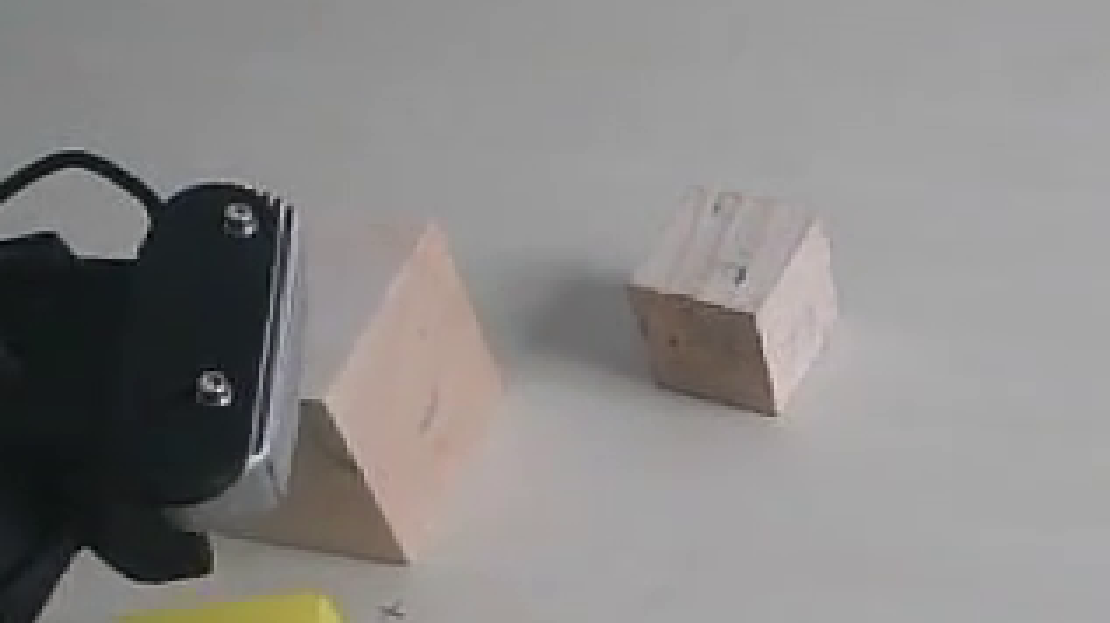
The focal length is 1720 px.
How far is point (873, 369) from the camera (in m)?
0.583
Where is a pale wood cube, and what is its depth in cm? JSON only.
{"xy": [730, 292], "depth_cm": 54.5}
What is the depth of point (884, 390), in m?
0.577
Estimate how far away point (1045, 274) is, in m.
0.601
